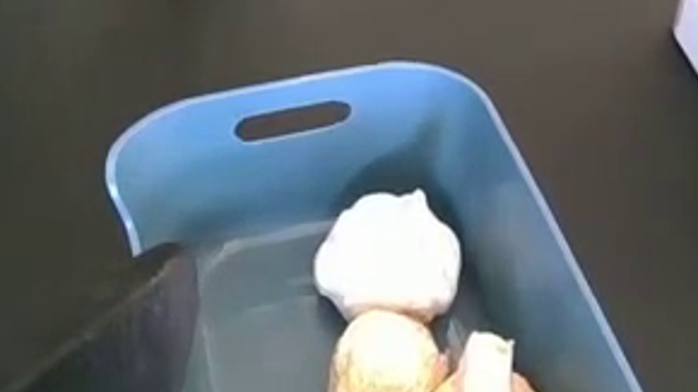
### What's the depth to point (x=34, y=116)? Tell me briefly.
About 40.5 cm from the camera.

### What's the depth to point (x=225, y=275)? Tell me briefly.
About 34.0 cm from the camera.

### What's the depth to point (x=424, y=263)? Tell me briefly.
About 30.3 cm from the camera.

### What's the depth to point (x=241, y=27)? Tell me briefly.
About 44.6 cm from the camera.

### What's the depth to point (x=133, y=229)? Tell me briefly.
About 28.3 cm from the camera.

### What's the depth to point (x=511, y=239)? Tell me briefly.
About 28.9 cm from the camera.

